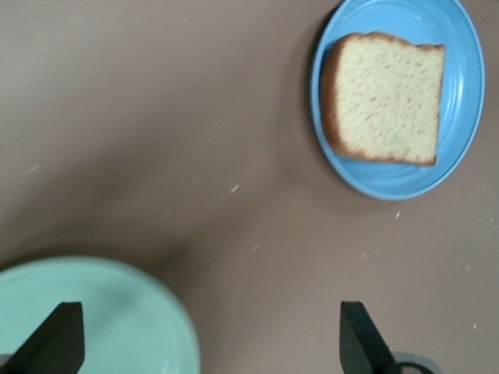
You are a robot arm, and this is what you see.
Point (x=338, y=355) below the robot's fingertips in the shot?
Yes
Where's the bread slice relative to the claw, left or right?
Right
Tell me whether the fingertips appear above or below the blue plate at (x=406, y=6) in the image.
Below
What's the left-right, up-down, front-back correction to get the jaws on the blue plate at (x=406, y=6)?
Right: 0.163 metres, up: 0.170 metres and forward: 0.252 metres
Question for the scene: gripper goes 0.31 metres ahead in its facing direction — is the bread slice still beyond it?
No
